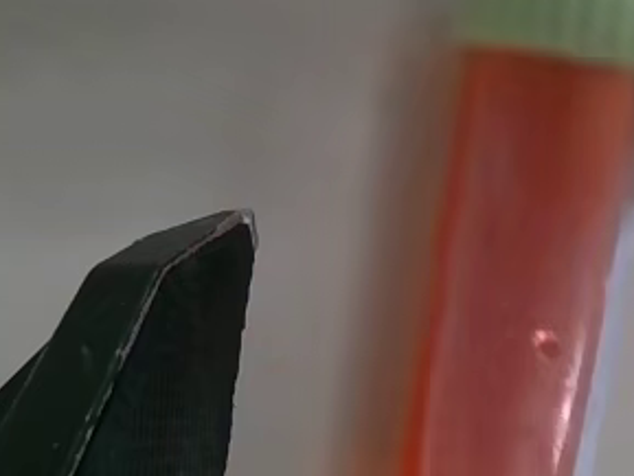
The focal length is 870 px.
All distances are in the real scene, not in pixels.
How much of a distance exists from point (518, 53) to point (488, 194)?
0.022 m

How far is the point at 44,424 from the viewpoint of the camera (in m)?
0.067

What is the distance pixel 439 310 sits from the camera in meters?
0.136

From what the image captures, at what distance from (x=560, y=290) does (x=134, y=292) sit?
2.87 inches

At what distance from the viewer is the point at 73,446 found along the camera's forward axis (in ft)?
0.212

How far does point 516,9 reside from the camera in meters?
0.124

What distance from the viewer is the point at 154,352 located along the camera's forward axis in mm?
75

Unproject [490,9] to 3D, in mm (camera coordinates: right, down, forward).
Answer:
(26, -35, 127)

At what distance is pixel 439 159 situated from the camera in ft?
0.450

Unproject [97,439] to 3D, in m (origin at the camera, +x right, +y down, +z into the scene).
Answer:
(-0.015, 0.014, 0.066)

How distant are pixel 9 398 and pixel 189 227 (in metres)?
0.030

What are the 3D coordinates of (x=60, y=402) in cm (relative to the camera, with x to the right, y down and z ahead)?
(-1.9, 1.2, 6.8)

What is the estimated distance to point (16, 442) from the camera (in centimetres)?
6.6

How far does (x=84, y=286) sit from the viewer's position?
78 millimetres

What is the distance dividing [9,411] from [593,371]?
9.6 centimetres

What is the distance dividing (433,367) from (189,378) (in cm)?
6.2

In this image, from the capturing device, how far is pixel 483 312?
0.430ft
